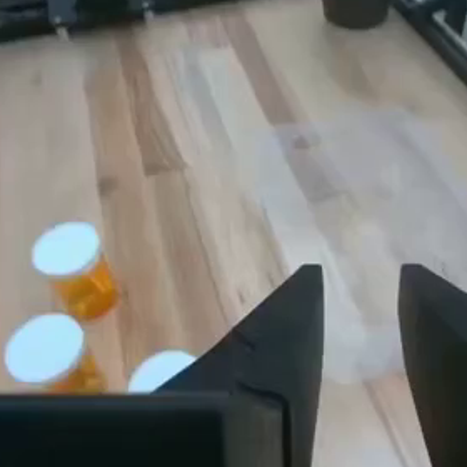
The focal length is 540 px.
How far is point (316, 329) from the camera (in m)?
0.082
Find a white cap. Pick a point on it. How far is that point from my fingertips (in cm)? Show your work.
Where the fingertips would meet: at (363, 283), depth ≈ 10.9 cm
White cap: at (47, 344), depth ≈ 32.5 cm
Forward = object depth - fingertip depth = 32.5 - 10.9 = 21.6 cm
Right of the fingertips ≈ -17.0 cm
Down from the fingertips ≈ 7.4 cm
Distance = √(forward² + right² + down²) = √(21.6² + (-17.0)² + 7.4²) = 28.5 cm
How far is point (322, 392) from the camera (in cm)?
37.3
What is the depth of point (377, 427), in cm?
35.8
